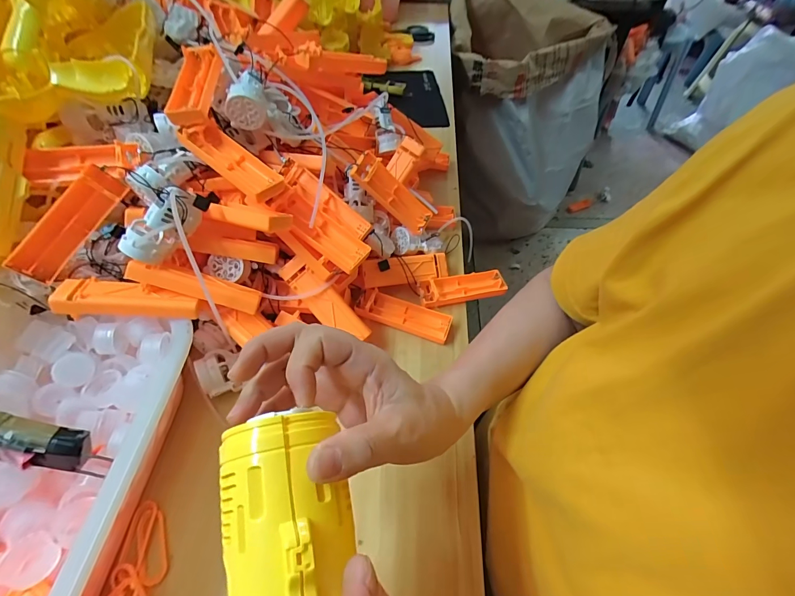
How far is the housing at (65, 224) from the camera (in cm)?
32.4
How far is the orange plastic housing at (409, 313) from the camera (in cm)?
43.1
